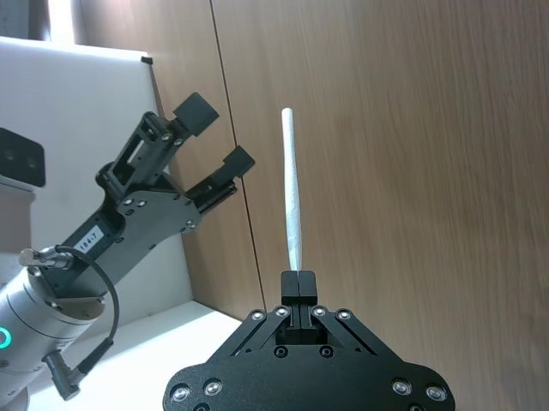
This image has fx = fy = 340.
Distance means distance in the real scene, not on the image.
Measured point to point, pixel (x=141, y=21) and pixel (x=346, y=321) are 90.7 centimeters apart.
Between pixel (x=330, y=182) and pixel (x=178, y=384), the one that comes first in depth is pixel (x=178, y=384).
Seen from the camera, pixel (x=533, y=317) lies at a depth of 29.3 centimeters.
